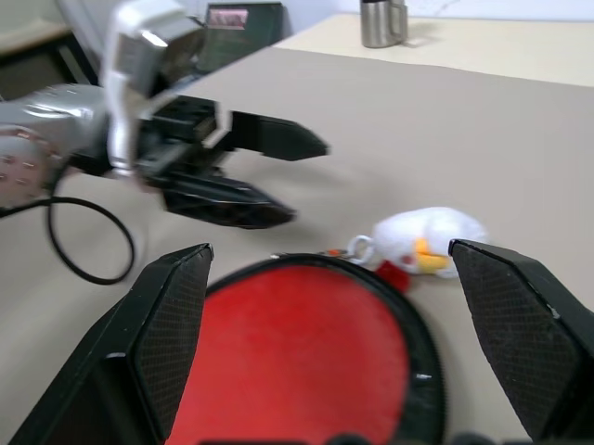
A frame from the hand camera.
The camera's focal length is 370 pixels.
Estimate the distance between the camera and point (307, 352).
About 20.7 centimeters
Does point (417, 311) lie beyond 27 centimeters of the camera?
Nope
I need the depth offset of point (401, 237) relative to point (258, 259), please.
About -5.7 centimeters
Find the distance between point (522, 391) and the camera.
About 7.4 centimeters
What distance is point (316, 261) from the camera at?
About 24.8 centimeters
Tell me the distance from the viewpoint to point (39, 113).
About 23.0 centimeters
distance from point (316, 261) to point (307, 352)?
About 6.3 centimeters
